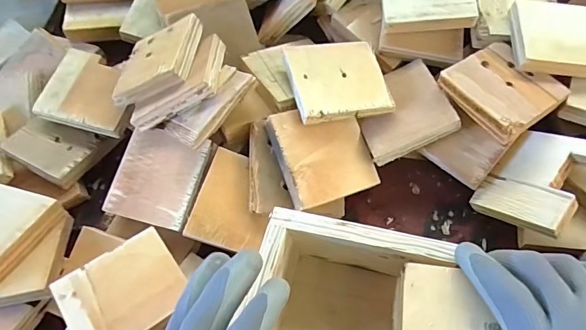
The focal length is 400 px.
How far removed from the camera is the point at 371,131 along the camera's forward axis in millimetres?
390

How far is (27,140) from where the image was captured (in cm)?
45.0

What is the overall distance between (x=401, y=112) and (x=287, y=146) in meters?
0.117

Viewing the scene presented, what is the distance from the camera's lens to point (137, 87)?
0.408 meters

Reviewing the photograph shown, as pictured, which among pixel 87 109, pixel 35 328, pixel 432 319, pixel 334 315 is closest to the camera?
pixel 432 319

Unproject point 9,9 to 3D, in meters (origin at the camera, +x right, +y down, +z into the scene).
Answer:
(-0.399, -0.219, 0.627)

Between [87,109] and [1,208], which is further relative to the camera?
[87,109]

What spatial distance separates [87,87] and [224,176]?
0.635 feet

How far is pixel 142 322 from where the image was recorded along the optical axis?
330 mm

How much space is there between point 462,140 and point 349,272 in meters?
0.166

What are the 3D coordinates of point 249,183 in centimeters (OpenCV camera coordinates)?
(-3.9, 1.8, 37.7)

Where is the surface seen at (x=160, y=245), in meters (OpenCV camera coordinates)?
(-0.115, 0.072, 0.363)

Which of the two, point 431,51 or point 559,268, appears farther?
point 431,51

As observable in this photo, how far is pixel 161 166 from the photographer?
1.302 ft

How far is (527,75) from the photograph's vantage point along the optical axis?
36.7cm

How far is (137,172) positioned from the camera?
1.307 feet

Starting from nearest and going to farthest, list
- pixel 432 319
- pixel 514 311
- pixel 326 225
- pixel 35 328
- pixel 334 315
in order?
pixel 514 311, pixel 432 319, pixel 326 225, pixel 334 315, pixel 35 328

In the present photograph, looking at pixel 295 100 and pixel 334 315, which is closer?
pixel 334 315

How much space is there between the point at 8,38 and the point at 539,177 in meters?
0.624

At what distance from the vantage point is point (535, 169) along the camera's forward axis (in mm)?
349

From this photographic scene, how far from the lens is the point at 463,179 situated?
0.369 metres

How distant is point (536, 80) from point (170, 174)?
357 millimetres
